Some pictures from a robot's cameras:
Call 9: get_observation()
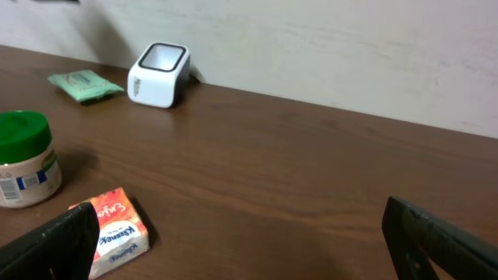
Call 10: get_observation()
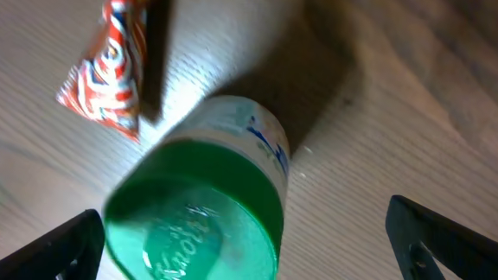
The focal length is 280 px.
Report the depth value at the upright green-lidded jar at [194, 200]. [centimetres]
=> 8.5 centimeters.
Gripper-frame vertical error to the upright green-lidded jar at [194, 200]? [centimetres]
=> 1.4 centimeters up.
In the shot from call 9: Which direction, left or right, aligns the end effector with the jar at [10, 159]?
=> Left.
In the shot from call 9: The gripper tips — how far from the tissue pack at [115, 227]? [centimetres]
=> 19.2 centimeters.
